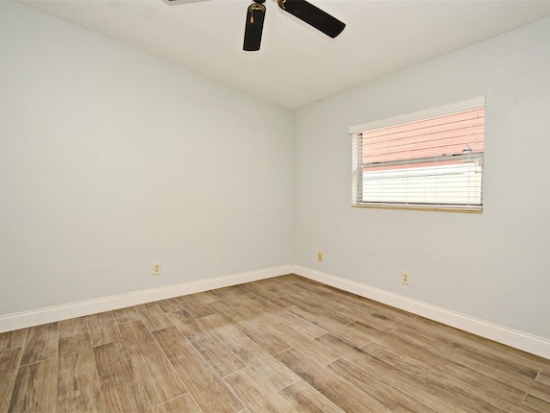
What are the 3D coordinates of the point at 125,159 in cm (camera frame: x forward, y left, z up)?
(261, 145, 45)

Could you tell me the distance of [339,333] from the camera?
2.12 m

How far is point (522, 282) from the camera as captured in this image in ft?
6.30

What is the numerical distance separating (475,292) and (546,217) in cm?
75

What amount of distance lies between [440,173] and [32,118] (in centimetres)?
352

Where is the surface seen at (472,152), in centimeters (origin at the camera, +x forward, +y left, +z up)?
(220, -167, 46)

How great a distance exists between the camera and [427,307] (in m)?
2.41

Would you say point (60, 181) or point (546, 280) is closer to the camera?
point (546, 280)

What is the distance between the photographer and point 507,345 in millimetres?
1948

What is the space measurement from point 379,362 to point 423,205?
1499mm

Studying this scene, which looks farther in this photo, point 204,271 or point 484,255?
point 204,271

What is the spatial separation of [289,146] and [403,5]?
225cm

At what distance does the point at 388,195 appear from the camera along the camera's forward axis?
9.31ft

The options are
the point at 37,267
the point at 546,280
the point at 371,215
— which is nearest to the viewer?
the point at 546,280

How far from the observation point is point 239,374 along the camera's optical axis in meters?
1.64

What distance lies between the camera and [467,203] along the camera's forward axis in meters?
2.23

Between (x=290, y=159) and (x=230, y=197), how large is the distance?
3.71ft

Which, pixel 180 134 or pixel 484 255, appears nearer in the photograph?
pixel 484 255

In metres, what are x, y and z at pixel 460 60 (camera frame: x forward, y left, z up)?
(2.22, -1.58, 1.25)

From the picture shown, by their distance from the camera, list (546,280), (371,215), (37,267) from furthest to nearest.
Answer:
(371,215) → (37,267) → (546,280)

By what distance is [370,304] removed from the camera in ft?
8.88

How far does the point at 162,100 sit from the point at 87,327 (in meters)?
2.22

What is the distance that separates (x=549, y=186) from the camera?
181 centimetres
